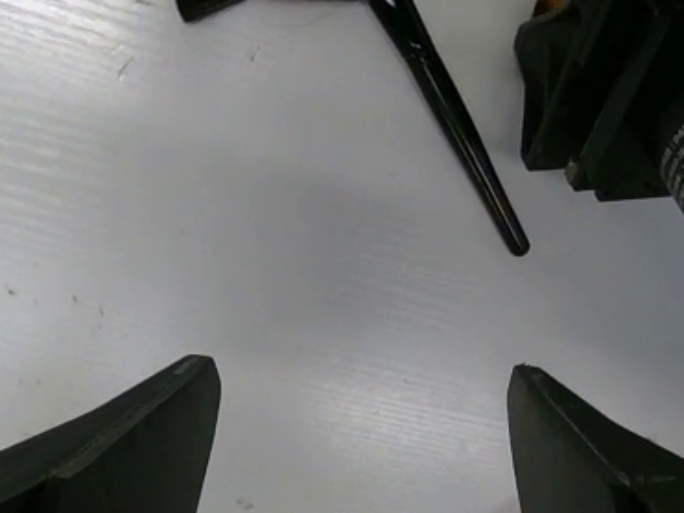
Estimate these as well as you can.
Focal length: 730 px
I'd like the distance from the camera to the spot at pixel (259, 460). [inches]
~13.9 in.

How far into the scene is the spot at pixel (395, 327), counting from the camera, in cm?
~34.9 cm.

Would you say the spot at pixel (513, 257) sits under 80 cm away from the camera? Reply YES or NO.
YES.

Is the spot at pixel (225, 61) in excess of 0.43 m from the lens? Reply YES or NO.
NO.

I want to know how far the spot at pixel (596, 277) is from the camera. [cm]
~36.5 cm.

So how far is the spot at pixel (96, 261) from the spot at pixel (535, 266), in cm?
~20.4 cm.

